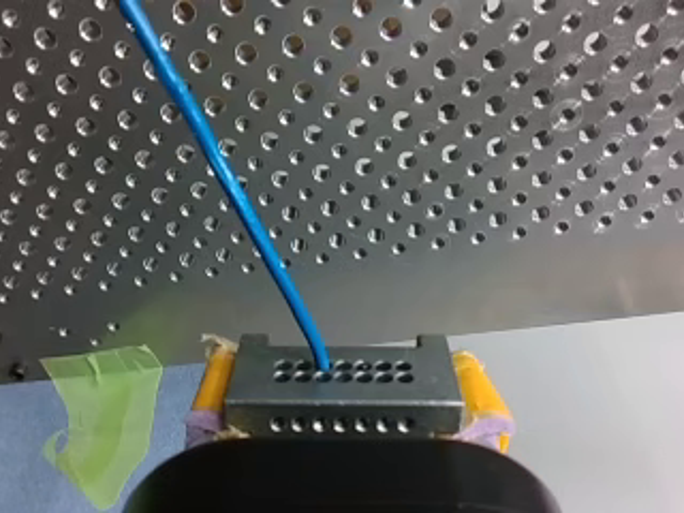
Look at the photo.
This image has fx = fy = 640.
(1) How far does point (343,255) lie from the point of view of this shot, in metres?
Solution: Approx. 0.333 m.
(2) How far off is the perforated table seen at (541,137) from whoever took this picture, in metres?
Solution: Approx. 0.291 m.
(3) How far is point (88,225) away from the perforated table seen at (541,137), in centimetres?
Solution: Approx. 22.3 cm.
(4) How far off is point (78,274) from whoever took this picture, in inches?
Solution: Approx. 13.7 in.
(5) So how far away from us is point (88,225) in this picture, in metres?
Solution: Approx. 0.325 m.
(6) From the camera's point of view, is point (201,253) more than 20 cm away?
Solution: Yes.
